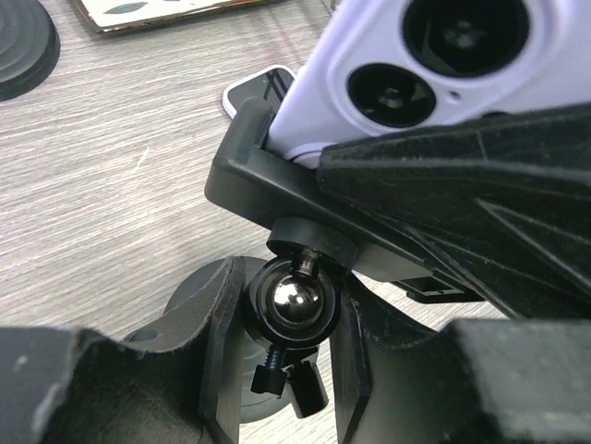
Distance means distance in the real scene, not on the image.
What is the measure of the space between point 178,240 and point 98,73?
0.509 feet

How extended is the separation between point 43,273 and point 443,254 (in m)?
0.256

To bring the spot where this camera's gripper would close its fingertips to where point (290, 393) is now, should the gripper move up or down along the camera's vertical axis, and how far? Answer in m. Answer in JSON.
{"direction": "down", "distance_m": 0.039}

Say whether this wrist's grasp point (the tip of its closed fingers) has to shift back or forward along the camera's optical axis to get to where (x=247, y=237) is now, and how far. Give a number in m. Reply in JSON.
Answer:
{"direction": "forward", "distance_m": 0.138}

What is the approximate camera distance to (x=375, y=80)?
62 millimetres

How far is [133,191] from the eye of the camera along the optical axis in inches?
10.71

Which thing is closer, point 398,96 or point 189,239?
point 398,96

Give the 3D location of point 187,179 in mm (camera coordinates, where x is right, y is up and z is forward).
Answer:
(-86, 35, 288)

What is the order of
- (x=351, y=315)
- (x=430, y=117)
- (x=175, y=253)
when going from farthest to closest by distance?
(x=175, y=253) → (x=351, y=315) → (x=430, y=117)

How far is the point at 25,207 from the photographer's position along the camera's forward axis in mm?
247

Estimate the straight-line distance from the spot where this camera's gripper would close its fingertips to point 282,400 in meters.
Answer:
0.149

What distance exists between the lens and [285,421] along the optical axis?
0.833ft

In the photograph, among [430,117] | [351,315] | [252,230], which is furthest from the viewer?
[252,230]

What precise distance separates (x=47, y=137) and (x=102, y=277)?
11.4 centimetres

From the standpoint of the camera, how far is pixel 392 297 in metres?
0.308

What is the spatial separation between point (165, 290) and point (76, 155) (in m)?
0.122

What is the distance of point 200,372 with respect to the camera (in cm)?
6.6

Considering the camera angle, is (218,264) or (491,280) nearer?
(491,280)

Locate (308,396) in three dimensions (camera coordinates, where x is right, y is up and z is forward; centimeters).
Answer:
(0.4, -5.7, 11.9)

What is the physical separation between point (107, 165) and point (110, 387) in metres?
0.270

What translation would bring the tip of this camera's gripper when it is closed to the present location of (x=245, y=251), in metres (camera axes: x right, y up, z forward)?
(-0.037, -0.003, 0.134)

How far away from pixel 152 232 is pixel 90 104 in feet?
0.380

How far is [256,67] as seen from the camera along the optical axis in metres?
0.341

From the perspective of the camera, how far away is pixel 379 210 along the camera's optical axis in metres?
0.085

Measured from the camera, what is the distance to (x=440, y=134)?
0.204 ft

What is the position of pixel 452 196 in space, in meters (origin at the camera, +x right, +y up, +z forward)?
(0.029, 0.005, 0.066)
